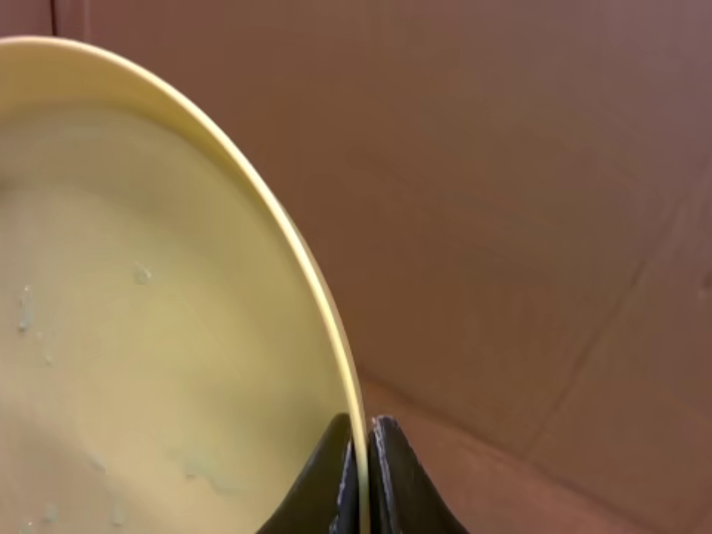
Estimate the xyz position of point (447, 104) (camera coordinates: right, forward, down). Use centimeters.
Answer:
(7.1, 37.4, -12.7)

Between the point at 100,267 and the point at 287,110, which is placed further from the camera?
the point at 287,110

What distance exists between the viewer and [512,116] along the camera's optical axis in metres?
0.356

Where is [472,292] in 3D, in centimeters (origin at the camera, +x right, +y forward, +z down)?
(10.5, 43.1, 2.3)

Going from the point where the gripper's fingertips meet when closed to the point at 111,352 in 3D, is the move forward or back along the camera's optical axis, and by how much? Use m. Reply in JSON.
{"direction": "forward", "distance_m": 0.030}

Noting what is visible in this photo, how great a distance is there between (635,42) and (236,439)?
0.336 m

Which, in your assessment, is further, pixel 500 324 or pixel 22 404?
pixel 500 324

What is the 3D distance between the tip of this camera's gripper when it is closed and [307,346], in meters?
0.023

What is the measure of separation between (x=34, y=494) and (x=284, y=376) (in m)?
0.089

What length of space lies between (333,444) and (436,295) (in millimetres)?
378

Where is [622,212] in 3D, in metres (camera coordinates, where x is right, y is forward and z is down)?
(0.196, 0.349, -0.040)

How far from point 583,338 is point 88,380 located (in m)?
0.378

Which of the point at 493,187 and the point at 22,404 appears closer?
the point at 22,404

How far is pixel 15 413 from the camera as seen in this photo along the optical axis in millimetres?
138

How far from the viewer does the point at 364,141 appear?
1.375 feet

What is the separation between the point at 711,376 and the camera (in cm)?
36.3

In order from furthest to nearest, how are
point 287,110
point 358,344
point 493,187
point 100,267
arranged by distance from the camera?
point 358,344 → point 287,110 → point 493,187 → point 100,267

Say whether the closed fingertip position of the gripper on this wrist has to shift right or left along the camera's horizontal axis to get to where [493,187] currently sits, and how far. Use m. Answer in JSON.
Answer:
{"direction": "right", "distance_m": 0.109}

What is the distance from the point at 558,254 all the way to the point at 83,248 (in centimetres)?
34.7

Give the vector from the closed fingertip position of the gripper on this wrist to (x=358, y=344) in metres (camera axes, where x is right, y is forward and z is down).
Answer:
(0.002, 0.419, 0.048)

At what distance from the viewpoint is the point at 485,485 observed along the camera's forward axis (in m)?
0.439

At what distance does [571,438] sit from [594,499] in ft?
0.211

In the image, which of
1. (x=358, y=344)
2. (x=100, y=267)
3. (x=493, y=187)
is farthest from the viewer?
(x=358, y=344)

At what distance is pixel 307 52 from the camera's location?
16.13 inches

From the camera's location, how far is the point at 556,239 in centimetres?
37.9

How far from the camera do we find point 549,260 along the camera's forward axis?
0.388 m

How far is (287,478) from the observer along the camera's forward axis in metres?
0.108
